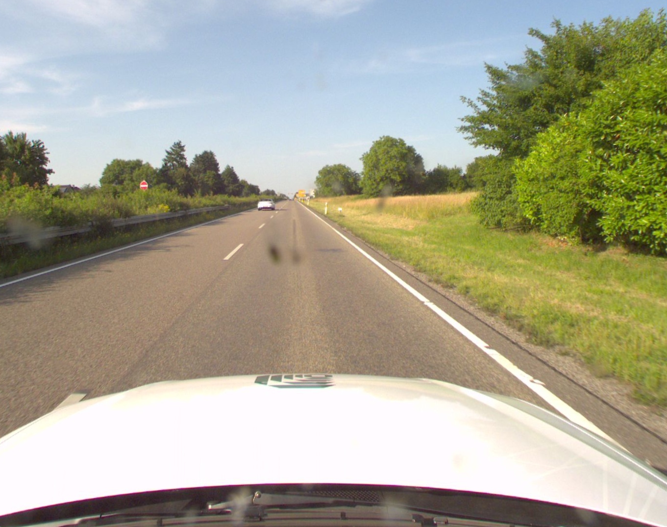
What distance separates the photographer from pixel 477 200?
20.5m

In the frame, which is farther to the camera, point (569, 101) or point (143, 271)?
point (569, 101)

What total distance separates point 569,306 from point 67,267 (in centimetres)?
985

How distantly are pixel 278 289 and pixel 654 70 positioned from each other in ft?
30.0

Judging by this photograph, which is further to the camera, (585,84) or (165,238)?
(165,238)

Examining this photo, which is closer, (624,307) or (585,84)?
(624,307)

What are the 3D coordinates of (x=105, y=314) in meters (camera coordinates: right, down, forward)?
(-3.08, 0.67, 6.25)

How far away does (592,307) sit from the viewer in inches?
269

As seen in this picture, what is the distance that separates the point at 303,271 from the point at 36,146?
44.6 meters

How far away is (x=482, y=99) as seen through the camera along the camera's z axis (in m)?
17.7

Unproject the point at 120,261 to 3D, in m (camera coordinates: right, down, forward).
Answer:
(-5.37, -0.05, 11.51)

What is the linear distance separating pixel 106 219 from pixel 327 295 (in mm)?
11226

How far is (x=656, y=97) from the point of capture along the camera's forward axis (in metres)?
8.36

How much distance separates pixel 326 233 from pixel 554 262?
35.0 ft

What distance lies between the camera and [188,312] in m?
6.38

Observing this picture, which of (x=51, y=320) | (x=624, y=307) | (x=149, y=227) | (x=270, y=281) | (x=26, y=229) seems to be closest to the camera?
(x=51, y=320)

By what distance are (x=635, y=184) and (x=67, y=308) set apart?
10263mm

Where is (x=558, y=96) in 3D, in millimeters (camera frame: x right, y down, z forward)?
(7249, -5428, 15719)

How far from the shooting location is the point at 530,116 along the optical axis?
1600cm

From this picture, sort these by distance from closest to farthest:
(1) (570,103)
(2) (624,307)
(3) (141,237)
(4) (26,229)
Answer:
(2) (624,307)
(4) (26,229)
(1) (570,103)
(3) (141,237)

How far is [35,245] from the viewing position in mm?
11728

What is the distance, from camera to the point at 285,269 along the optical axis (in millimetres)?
10178

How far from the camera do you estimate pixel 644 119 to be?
29.0ft
